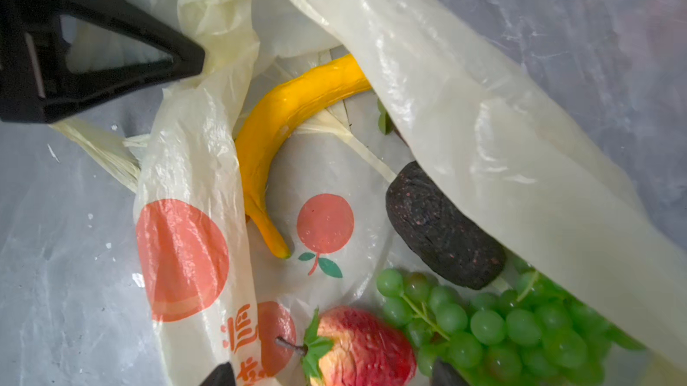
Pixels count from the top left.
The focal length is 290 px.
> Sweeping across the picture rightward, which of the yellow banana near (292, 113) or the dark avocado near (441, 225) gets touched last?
the dark avocado
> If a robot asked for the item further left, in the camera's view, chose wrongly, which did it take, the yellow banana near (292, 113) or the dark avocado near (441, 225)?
the dark avocado
